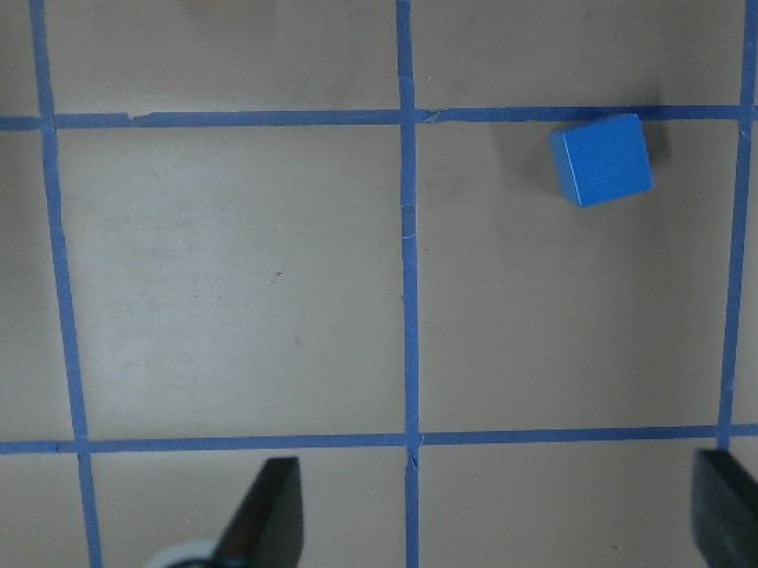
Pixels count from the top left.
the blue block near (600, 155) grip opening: 5.8 centimetres
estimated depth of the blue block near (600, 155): 40.5 centimetres
